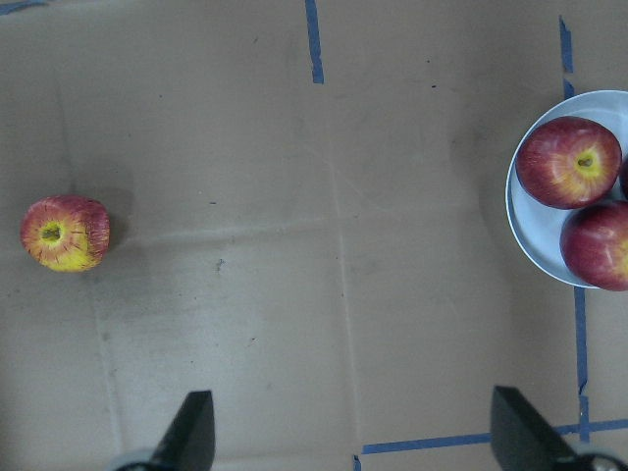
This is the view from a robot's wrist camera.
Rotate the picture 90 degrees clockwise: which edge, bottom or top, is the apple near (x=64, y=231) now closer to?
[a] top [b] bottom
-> a
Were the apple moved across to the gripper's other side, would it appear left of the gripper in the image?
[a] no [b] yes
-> a
